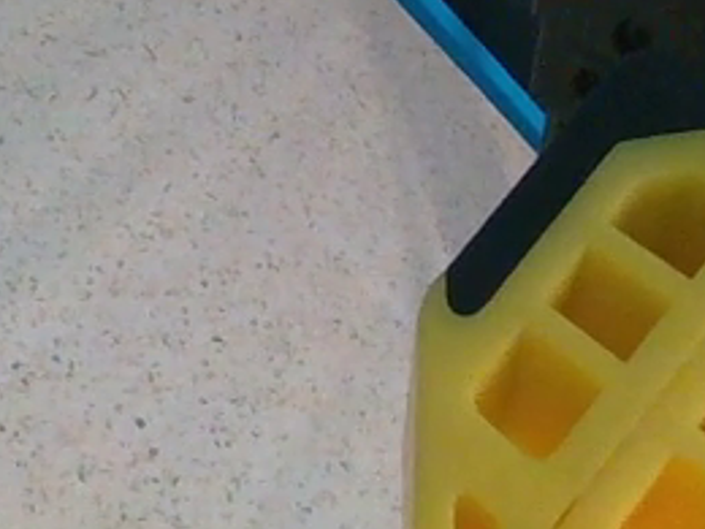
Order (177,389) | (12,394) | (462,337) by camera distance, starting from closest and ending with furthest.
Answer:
(462,337) < (12,394) < (177,389)

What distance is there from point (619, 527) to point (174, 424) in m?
0.27

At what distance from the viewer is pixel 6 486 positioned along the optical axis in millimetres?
303

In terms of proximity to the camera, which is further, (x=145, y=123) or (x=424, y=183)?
(x=424, y=183)

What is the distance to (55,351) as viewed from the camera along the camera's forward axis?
13.23 inches

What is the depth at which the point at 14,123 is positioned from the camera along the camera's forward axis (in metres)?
0.37

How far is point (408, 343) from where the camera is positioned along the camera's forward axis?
0.45 m

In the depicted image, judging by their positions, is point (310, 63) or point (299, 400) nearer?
point (299, 400)

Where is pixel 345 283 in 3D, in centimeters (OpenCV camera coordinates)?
(-0.3, 0.8, 44.6)

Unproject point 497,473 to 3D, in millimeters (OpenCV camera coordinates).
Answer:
(14, 20, 103)

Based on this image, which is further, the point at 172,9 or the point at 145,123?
the point at 172,9

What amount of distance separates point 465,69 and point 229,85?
213 millimetres

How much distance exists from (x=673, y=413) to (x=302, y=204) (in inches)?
14.13

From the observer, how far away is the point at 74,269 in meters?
0.36

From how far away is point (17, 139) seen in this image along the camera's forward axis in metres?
0.37

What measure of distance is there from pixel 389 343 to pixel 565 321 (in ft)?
1.11

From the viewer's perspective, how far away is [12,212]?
13.84 inches

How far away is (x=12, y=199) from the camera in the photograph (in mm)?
355

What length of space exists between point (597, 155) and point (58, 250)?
273 mm

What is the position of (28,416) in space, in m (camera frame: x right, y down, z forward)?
(-0.097, 0.045, 0.318)

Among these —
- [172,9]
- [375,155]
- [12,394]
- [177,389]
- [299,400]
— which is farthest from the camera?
[375,155]

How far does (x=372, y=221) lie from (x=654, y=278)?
376mm

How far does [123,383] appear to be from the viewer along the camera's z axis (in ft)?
1.14
